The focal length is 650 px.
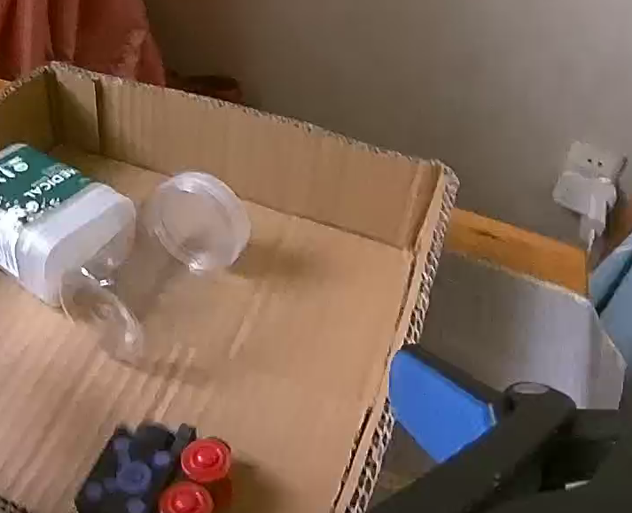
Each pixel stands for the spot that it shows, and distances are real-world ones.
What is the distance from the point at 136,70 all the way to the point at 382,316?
56.6 cm

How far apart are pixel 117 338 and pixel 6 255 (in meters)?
0.068

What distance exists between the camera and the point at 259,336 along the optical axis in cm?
32.7

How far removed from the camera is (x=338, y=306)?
35.0cm

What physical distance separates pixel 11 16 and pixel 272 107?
0.464 meters

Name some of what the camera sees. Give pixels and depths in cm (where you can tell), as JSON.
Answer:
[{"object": "white green-labelled bottle", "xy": [35, 223], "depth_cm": 29.3}, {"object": "clear jar", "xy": [195, 223]}, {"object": "open box", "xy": [417, 294], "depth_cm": 27.8}]

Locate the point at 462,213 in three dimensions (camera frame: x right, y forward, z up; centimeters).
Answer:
(9.8, 43.4, 2.7)

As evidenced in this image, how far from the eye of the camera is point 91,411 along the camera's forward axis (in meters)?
0.279

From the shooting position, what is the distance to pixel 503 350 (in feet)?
1.178

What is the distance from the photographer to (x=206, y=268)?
34.4 centimetres

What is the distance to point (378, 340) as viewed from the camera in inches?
13.23

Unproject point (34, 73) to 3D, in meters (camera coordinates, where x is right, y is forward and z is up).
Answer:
(-0.165, 0.355, 0.108)

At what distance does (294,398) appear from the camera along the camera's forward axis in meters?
0.304

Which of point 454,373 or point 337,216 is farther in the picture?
point 337,216

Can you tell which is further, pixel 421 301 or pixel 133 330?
pixel 133 330

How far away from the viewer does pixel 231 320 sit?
0.331 meters

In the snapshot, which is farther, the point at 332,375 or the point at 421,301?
the point at 332,375

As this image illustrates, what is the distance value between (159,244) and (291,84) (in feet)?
2.175
